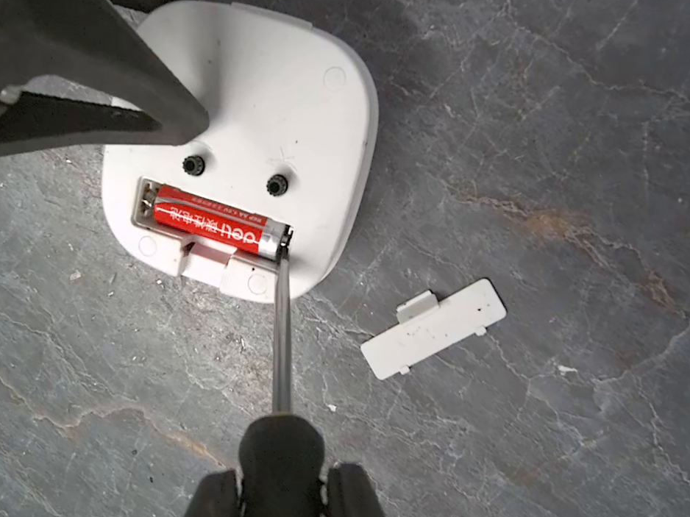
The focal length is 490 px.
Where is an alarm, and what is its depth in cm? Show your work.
Position in the image: (274, 102)
Edge pixels: (203, 282), (277, 13)
Apparent size = sqrt((277 - 203)^2 + (282 - 13)^2) = 279 px
Real size ≈ 9.0 cm
Distance = focal length * real size / apparent size = 490 * 9.0 / 279 = 15.8 cm
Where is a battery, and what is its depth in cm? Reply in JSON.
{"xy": [215, 220], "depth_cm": 17.5}
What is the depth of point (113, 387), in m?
0.24
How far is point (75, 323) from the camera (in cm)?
23.5
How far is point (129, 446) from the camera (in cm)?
24.2
